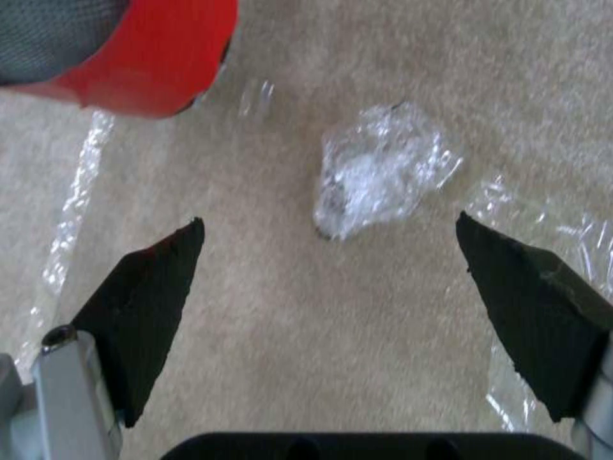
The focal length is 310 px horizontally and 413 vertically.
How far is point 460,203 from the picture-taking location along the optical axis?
298 millimetres

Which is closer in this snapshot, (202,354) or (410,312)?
(410,312)

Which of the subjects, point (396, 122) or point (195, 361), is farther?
point (195, 361)

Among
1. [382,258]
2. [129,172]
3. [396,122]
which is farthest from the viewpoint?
[129,172]

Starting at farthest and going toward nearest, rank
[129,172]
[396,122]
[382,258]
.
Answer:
[129,172] → [382,258] → [396,122]

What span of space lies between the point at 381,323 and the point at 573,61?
0.832ft

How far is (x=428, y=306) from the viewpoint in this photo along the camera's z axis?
0.295m

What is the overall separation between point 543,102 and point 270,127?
27.4cm

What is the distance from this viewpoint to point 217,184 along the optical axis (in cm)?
37.4

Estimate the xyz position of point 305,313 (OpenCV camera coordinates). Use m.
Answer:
(-0.003, 0.066, 0.326)

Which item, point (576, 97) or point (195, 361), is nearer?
point (576, 97)

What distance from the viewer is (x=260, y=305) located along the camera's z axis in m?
0.340

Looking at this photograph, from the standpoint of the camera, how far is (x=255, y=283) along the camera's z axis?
0.345 metres

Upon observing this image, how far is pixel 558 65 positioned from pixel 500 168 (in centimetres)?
8.9

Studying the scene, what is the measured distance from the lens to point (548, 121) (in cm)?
28.7

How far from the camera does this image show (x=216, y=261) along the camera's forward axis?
0.361 meters

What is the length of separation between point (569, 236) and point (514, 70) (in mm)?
126

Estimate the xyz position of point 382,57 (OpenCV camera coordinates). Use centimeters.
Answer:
(8.1, -14.0, 33.9)

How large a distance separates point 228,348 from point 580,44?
411 mm

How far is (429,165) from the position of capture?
28.6 centimetres

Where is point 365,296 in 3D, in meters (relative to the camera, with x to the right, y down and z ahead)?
(0.057, 0.051, 0.312)

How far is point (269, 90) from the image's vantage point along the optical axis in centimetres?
37.0

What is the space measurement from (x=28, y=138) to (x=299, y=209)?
0.440 m
